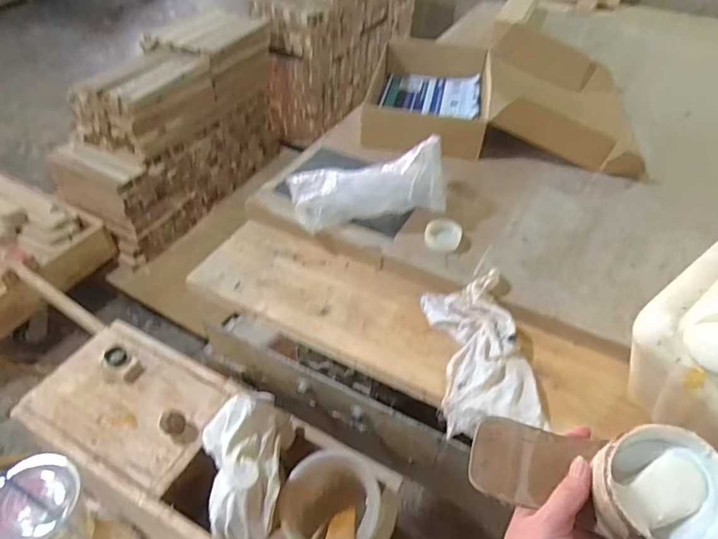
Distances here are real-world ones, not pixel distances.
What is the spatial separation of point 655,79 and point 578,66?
181mm

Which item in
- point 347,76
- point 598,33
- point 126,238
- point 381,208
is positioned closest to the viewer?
point 381,208

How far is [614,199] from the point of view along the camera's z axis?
2.434 feet

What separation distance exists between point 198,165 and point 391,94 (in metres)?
1.114

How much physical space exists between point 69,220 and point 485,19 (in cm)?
142.4

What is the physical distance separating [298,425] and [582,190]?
0.548m

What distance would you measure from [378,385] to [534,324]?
0.665 feet

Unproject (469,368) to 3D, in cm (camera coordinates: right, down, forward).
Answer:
(12.2, 10.9, 54.7)

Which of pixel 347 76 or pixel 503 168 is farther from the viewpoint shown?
pixel 347 76

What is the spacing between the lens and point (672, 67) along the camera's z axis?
1.043 metres

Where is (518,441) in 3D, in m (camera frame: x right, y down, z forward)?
(0.128, 0.138, 0.399)

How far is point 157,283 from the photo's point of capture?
1708 mm

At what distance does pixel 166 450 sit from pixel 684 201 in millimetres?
802

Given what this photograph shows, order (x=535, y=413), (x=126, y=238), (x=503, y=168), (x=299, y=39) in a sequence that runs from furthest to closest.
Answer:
(x=299, y=39), (x=126, y=238), (x=503, y=168), (x=535, y=413)

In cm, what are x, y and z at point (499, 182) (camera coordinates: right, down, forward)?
(21.4, -13.4, 76.1)

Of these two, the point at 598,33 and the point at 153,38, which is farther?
the point at 153,38

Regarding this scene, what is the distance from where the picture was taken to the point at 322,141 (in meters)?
0.851

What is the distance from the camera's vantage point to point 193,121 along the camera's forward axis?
1.762 metres

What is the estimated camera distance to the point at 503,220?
2.295ft

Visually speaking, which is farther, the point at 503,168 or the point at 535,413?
the point at 503,168

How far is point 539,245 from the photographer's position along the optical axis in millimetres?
670

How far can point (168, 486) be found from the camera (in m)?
0.628

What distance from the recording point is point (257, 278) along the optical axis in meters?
0.661
